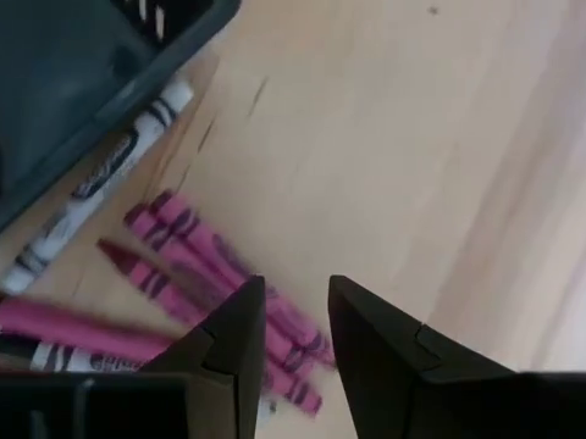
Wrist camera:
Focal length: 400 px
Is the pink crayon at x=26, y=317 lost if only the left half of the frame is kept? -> no
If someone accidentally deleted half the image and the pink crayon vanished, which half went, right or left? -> left
